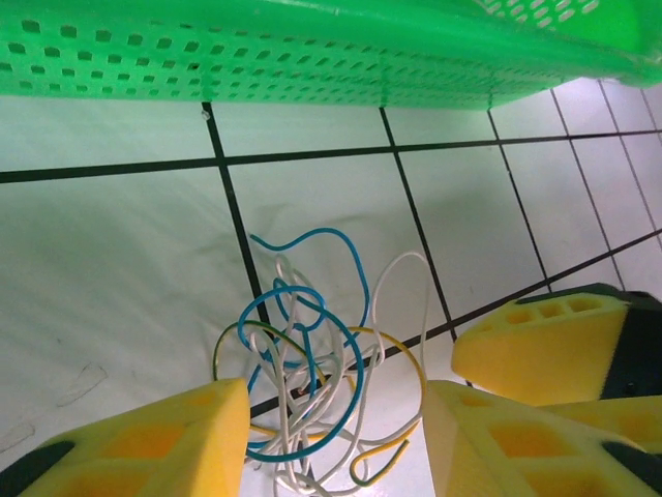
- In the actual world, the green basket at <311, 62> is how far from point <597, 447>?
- about 13.2 centimeters
